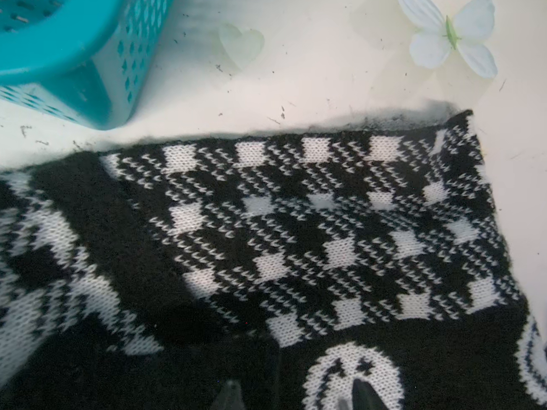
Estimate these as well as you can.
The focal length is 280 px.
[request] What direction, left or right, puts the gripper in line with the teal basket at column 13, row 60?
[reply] The answer is left.
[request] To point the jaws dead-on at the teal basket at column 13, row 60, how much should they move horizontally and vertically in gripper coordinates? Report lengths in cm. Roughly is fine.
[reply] You'd move 8cm to the left and 9cm up.
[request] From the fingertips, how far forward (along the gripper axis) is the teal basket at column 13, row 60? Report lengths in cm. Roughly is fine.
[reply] 3cm in the pointing direction.
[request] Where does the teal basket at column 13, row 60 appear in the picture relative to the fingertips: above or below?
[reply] In the picture, the teal basket at column 13, row 60 is above the fingertips.
